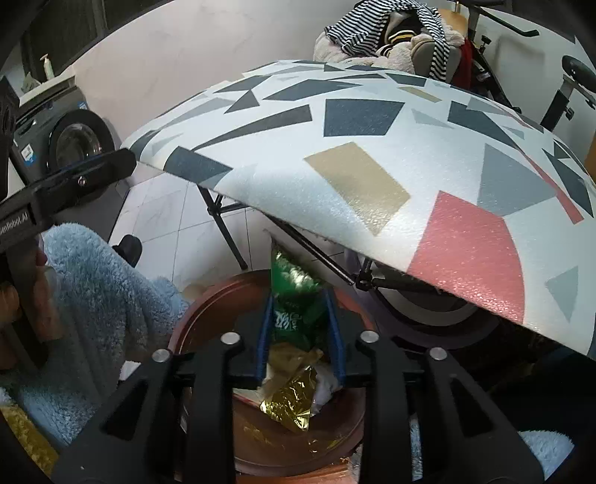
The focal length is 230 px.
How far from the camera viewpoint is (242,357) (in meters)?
0.07

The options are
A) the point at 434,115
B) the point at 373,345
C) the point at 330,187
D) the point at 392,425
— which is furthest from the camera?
the point at 434,115

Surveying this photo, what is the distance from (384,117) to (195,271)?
719mm

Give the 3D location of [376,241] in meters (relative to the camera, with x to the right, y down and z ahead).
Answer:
(0.044, 0.001, 0.124)

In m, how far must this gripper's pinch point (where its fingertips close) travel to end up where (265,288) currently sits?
0.18

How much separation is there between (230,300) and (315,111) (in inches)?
10.46

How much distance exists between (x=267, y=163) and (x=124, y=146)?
1.206ft

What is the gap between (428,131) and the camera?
0.636 ft

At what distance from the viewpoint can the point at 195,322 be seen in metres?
0.27

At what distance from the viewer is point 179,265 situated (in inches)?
29.45

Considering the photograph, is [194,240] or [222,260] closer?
[222,260]

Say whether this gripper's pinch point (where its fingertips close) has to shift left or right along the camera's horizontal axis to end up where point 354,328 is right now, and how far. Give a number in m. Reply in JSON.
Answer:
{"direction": "right", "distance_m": 0.021}

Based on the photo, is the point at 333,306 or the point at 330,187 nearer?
the point at 333,306

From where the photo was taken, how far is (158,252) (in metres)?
0.80

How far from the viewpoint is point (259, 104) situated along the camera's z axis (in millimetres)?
287

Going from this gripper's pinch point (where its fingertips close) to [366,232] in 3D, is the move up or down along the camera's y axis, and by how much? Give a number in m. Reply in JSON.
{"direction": "up", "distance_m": 0.040}

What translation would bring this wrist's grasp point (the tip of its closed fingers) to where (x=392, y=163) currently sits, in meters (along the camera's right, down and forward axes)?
(0.071, -0.094, 0.030)

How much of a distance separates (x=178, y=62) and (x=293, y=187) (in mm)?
1187

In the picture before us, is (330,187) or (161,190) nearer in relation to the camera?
(330,187)

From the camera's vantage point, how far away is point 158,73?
0.76 m

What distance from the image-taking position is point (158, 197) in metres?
1.05

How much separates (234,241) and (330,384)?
71.6 centimetres

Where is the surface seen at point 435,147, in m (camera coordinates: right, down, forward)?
(0.126, -0.084, 0.172)

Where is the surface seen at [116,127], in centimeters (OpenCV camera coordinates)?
(-103.8, -63.3, 87.4)

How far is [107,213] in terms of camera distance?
3.055 feet

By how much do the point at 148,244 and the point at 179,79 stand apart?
0.83 m

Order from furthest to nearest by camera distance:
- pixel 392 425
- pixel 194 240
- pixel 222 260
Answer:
pixel 194 240 → pixel 222 260 → pixel 392 425
